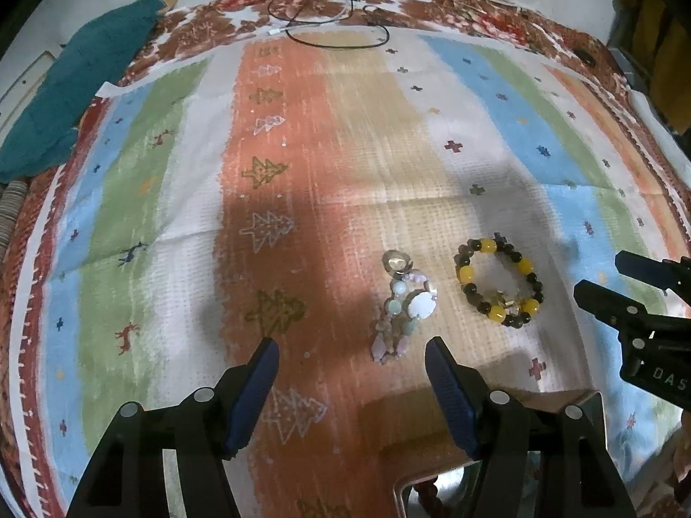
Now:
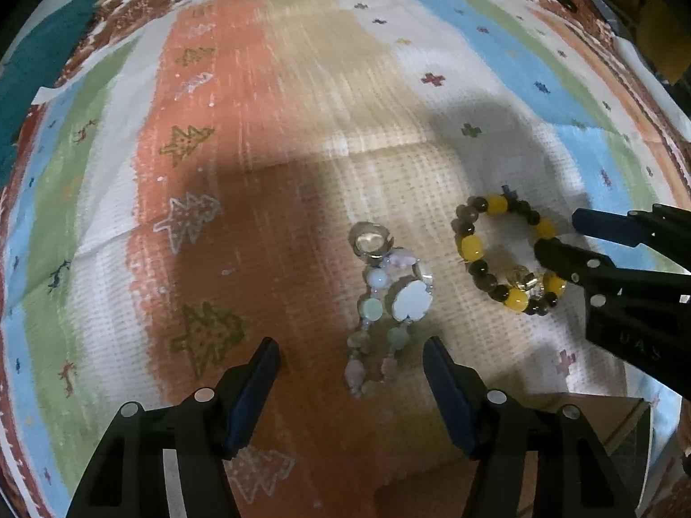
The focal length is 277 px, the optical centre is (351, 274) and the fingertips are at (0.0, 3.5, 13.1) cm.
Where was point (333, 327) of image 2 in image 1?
[366, 316]
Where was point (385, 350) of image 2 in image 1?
[400, 336]
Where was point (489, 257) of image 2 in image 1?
[478, 282]
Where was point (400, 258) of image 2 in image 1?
[416, 276]
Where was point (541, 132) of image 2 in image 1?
[532, 191]
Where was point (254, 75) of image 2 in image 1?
[318, 127]
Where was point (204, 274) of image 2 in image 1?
[277, 270]
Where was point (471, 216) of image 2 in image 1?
[468, 253]
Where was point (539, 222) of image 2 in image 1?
[520, 260]
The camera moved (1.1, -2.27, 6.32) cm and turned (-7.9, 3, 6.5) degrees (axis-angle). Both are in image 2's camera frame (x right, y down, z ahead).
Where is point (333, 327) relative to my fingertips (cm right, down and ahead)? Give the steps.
Match in image 1: (366, 316)
Lens distortion: small
Corrected for the turn = (366, 316) rotated by (7.9, -3, -6.5) degrees = (354, 276)
Disparity in y = 276 - 327 = -51 px
Pixels from centre = 276 - 274 = 2 px
Depth = (focal length * move down - pixels from centre * move ahead) / disparity = (277 * (-2.27) - 2 * 6.32) / (-51) = (-628.79 - 12.64) / (-51) = -641.43 / (-51) = 12.6 cm
Right of the camera = (x - centre x) * depth / focal length = (333 - 351) * 12.6 / 277 = -0.8 cm
Down from the camera = (y - centre y) * depth / focal length = (327 - 274) * 12.6 / 277 = 2.4 cm
From the fingertips = (right, down, depth) - fingertips = (-0.8, 2.4, 12.6) - (0.0, 3.5, 13.1) = (-0.8, -1.1, -0.5) cm
Between the fingers? maybe
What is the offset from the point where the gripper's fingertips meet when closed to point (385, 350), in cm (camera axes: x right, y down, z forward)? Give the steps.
Match in image 1: (400, 336)
Lens distortion: small
Corrected for the turn = (400, 336) rotated by (7.9, -3, -6.5) degrees = (389, 292)
Disparity in y = 292 - 350 = -58 px
Pixels from centre = 292 - 274 = 18 px
Depth = (focal length * move down - pixels from centre * move ahead) / disparity = (277 * (-2.27) - 18 * 6.32) / (-58) = (-628.79 - 113.76) / (-58) = -742.55 / (-58) = 12.8 cm
Right of the camera ~ 1.6 cm
Down from the camera ~ 3.7 cm
From the fingertips = (right, down, depth) - fingertips = (1.6, 3.7, 12.8) - (0.0, 3.5, 13.1) = (1.6, 0.2, -0.3) cm
Between the fingers? yes
